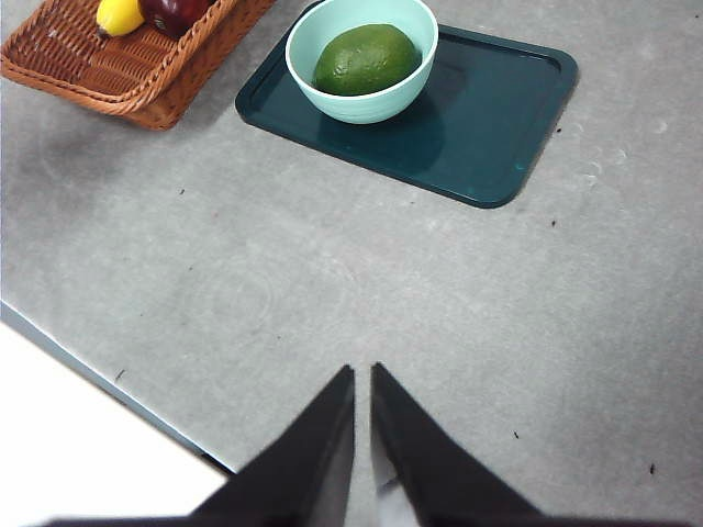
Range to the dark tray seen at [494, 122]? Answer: 15.7 inches
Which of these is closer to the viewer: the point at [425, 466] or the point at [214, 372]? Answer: the point at [425, 466]
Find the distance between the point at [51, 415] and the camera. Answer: 13.8 inches
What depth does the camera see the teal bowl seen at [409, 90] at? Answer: 14.6 inches
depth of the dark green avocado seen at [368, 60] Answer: 15.1 inches
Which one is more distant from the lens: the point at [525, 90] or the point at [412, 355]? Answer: the point at [525, 90]
